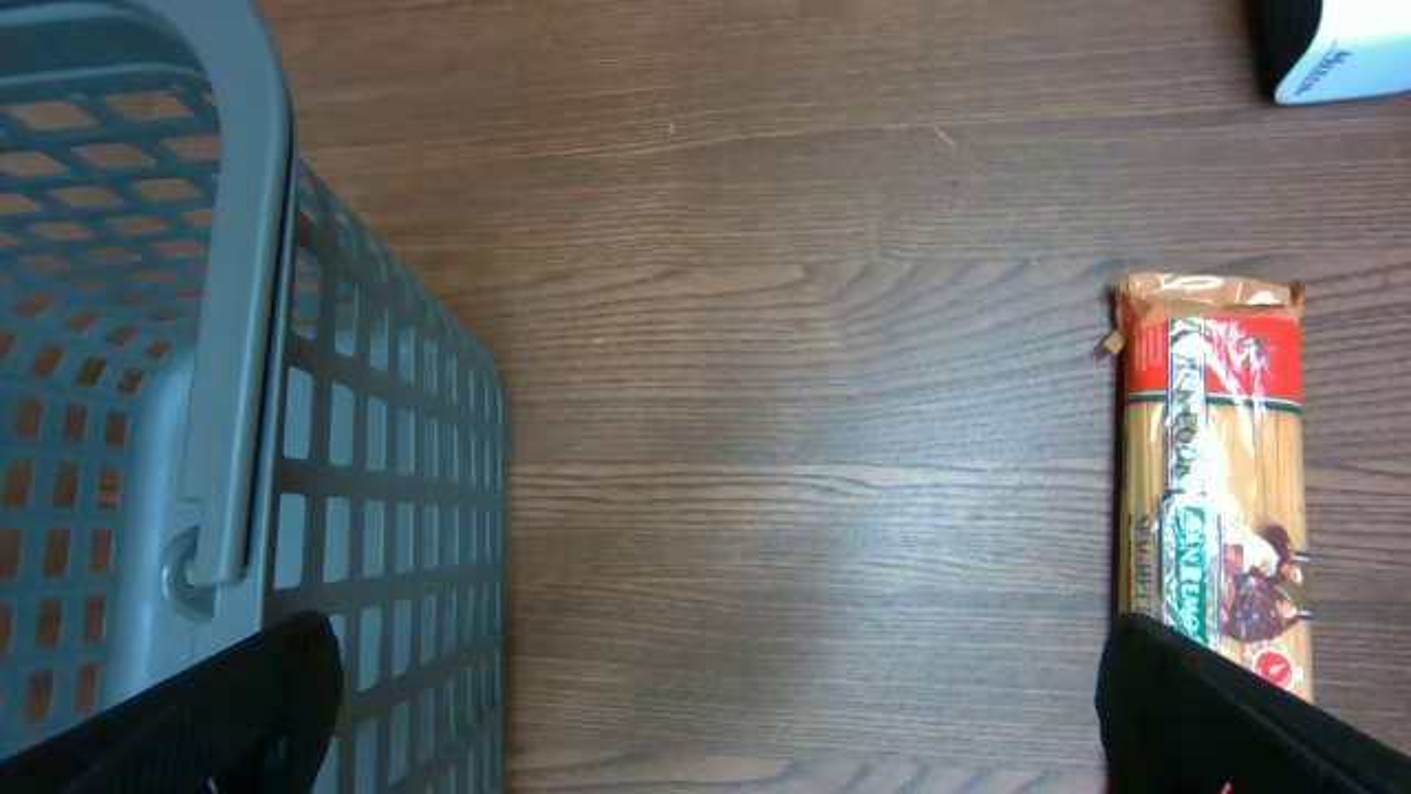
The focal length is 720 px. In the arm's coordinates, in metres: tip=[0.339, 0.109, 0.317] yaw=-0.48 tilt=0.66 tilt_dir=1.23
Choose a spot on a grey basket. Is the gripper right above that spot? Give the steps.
Grey basket: pixel (256, 437)
Where the gripper would land: (768, 571)
Gap right in the picture ≈ -0.108 m
Gap up in the picture ≈ 0.037 m
Picture right, in the arm's axes = (cos(yaw), sin(yaw)) = (cos(-0.48), sin(-0.48)) = (0.887, -0.462)
Picture up, in the arm's axes = (-sin(yaw), cos(yaw)) = (0.462, 0.887)
Move = gap right × picture right + gap up × picture up = -0.108 × (0.887, -0.462) + 0.037 × (0.462, 0.887) = (-0.079, 0.083) m
New position = tip + move = (0.339, 0.109) + (-0.079, 0.083) = (0.260, 0.192) m
Distance to move = √((-0.079)² + 0.083²) = 0.115 m
Lined up (within 0.02 m)? 0.115 ≥ 0.02, so no
